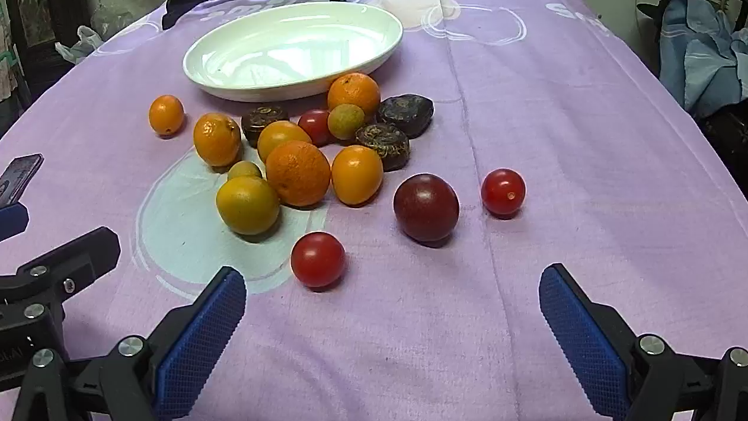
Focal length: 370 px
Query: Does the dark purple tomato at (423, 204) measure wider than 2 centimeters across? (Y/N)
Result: Y
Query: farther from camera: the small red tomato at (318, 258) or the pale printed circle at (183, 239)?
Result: the pale printed circle
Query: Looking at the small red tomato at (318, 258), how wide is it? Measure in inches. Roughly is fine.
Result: approximately 1 inch
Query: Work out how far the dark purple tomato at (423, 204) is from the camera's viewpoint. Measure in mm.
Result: approximately 204 millimeters
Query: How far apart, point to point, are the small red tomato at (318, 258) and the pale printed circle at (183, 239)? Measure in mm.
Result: approximately 108 millimeters
